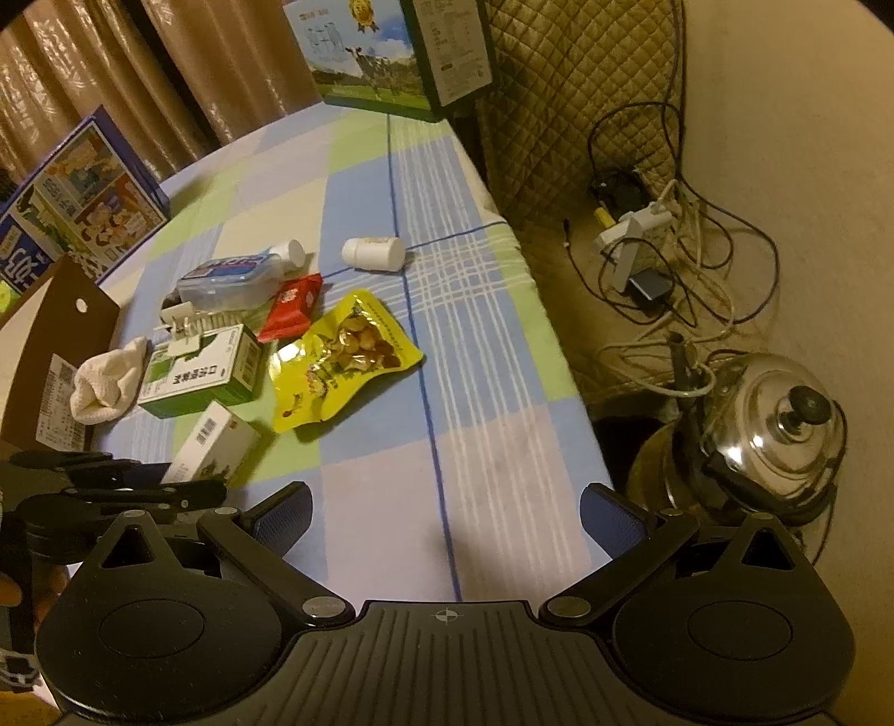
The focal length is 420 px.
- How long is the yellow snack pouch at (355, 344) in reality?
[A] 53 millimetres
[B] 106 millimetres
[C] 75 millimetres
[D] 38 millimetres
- B
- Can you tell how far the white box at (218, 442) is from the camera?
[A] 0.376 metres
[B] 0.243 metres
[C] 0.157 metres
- B
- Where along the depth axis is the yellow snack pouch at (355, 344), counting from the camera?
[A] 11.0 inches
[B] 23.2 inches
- A
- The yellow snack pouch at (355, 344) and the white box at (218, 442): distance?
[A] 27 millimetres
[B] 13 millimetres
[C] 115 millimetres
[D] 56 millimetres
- C
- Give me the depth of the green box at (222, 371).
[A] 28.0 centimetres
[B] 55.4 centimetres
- A
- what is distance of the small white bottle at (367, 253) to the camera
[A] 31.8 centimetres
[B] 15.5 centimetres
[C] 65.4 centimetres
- A
